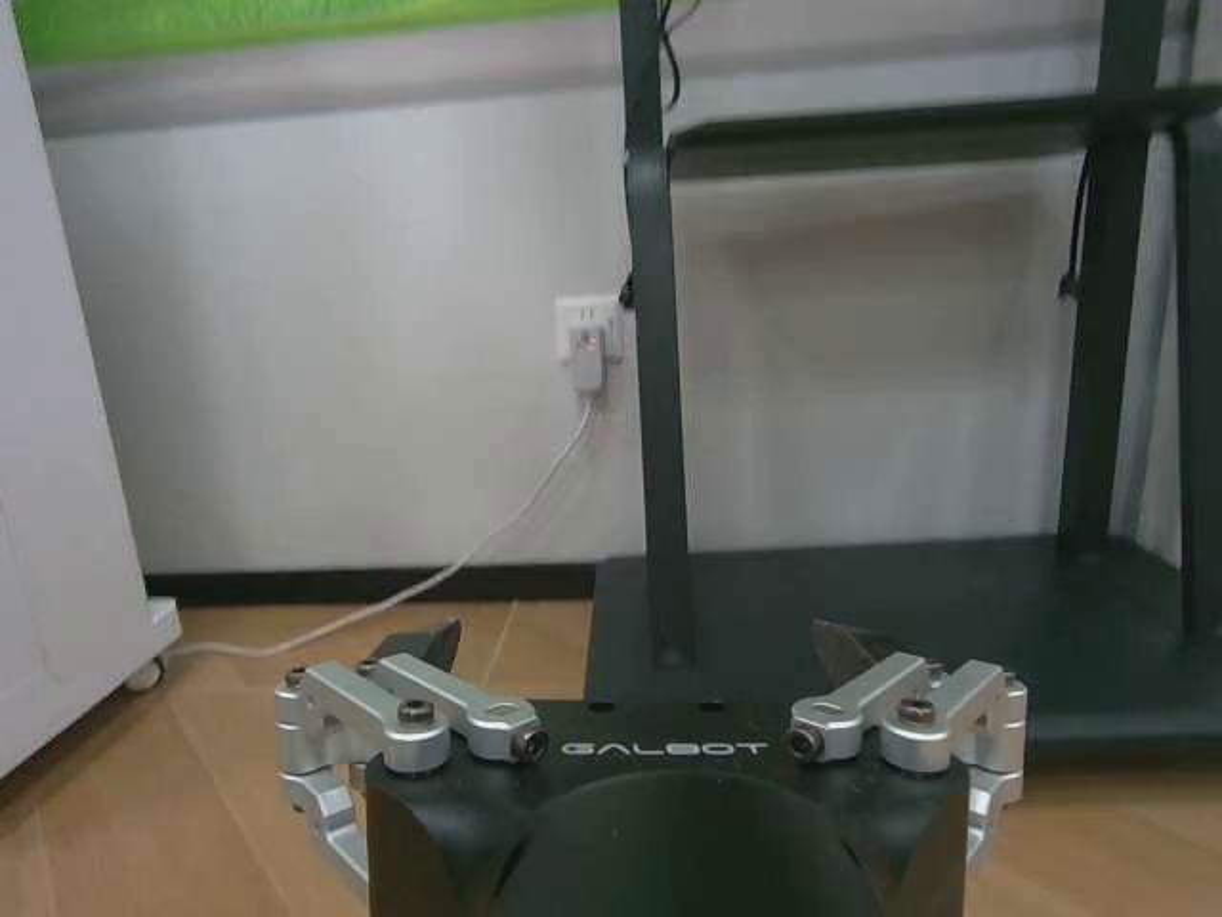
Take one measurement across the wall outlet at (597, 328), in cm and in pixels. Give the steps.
True size ≈ 8.7 cm
Endpoints: (556, 328), (621, 328)
Size in the image = 621 − 556 = 65 px
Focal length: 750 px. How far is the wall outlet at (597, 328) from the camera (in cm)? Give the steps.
Distance = focal length × true size / size in the image = 750 × 8.7 / 65 = 100.4 cm
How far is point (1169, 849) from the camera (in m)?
0.59
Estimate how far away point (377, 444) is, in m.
1.08
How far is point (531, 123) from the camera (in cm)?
95.3
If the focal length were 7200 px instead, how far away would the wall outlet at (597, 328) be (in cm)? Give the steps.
Distance = focal length × true size / size in the image = 7200 × 8.7 / 65 = 963.7 cm
